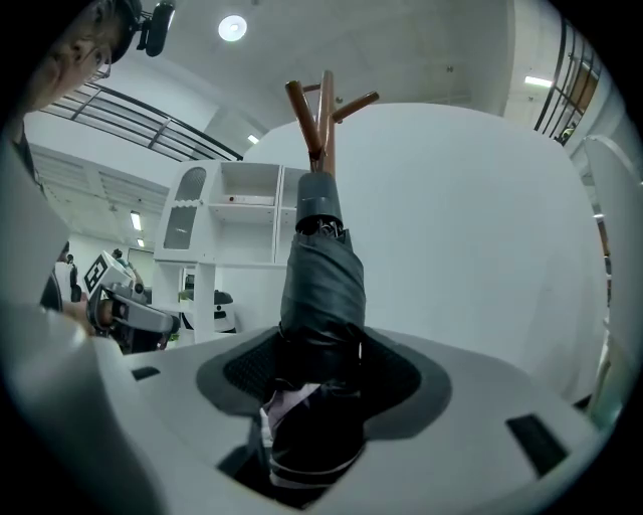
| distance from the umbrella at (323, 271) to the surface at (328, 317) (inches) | 1.2 |
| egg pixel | Egg not found |
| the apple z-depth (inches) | No apple in this image |
